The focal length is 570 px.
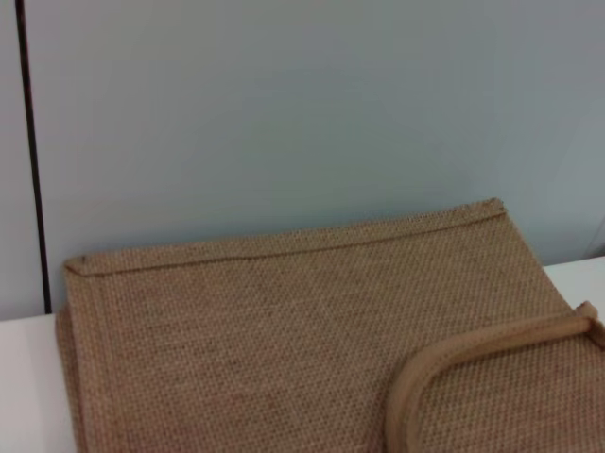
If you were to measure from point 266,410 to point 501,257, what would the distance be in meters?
0.170

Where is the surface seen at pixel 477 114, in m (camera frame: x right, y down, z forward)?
(0.095, -0.060, 0.303)

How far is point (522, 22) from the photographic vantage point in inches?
10.85

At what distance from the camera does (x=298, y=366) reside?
0.782ft

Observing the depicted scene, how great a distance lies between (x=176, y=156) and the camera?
0.252 metres

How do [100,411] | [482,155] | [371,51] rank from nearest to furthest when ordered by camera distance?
[100,411]
[371,51]
[482,155]

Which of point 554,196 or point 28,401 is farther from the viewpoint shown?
point 554,196

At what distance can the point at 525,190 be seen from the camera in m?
0.358

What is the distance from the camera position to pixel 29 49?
20.3cm

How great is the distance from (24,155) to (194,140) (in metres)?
0.067

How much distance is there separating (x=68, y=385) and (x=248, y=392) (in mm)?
73

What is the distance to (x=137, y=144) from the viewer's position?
24.2 centimetres

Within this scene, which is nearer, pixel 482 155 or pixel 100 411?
pixel 100 411

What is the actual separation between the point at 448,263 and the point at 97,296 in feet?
0.581

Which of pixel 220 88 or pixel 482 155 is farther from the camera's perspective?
pixel 482 155

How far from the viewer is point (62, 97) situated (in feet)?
0.716

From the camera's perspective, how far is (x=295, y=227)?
30.7 cm

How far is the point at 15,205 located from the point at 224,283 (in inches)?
3.67

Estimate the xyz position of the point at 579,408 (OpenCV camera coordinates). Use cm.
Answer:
(12.2, 7.8, 25.1)

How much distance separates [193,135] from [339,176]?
8.2 cm

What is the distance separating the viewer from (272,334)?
249mm

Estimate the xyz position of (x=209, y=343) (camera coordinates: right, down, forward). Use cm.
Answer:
(-3.6, 4.8, 23.9)

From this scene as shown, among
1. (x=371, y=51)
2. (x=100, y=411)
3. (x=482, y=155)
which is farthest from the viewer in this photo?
(x=482, y=155)
